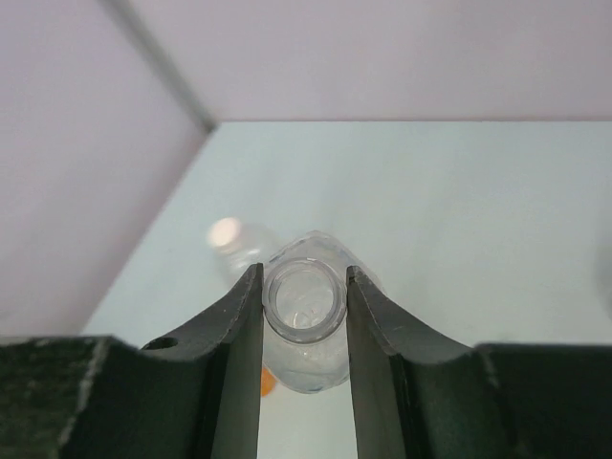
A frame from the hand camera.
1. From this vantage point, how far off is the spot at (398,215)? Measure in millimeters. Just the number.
610
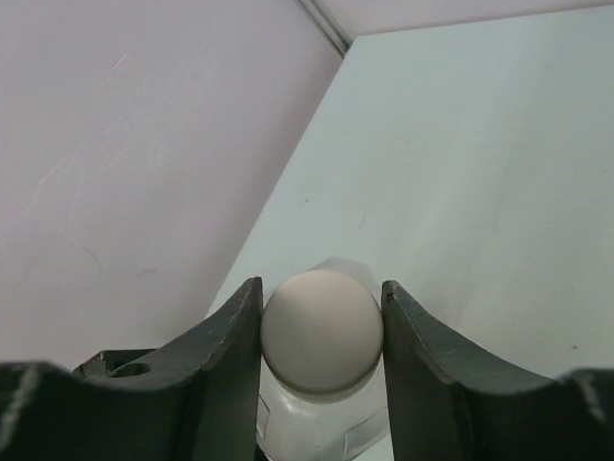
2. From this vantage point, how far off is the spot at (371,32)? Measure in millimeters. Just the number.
878
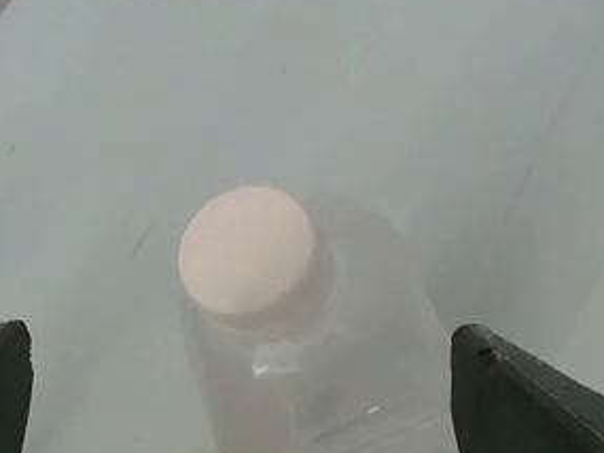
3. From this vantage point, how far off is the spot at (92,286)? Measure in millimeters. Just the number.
503
